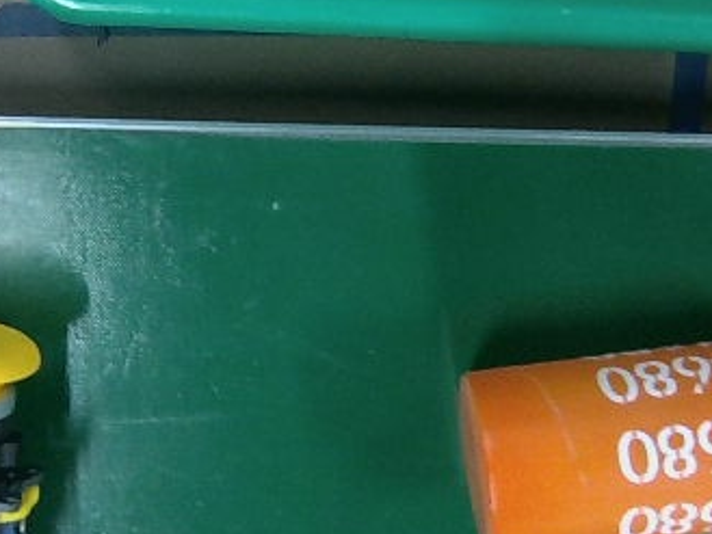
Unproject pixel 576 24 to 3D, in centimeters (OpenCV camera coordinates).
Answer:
(6.1, -6.8, 28.9)

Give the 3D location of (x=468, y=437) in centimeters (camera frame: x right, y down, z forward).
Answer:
(2.8, 4.2, 24.7)

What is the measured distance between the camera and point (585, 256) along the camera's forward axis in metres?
0.26

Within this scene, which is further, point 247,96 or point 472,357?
point 247,96

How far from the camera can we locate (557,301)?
26.1 centimetres

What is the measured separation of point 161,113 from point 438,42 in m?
0.09

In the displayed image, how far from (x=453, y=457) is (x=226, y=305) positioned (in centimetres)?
7.3

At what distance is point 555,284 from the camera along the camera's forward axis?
26.0 cm

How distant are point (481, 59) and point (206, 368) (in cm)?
13.0

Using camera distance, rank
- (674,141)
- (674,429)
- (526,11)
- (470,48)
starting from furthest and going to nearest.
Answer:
1. (470,48)
2. (526,11)
3. (674,141)
4. (674,429)

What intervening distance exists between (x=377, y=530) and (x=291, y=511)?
0.079 ft

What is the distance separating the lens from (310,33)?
0.945 ft

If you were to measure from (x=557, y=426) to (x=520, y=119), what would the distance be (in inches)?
4.71

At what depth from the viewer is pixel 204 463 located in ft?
0.88

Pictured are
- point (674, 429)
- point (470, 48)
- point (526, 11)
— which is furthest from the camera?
point (470, 48)

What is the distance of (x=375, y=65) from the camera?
1.030 feet

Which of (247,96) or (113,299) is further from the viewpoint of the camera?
(247,96)

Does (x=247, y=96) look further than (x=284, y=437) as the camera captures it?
Yes

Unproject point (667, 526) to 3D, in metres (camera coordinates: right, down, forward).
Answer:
(0.072, 0.060, 0.235)

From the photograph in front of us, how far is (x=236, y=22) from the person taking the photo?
28.6 centimetres

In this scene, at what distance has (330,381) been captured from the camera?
0.26 metres

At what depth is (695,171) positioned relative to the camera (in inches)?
10.05

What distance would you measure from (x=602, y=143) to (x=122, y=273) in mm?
125
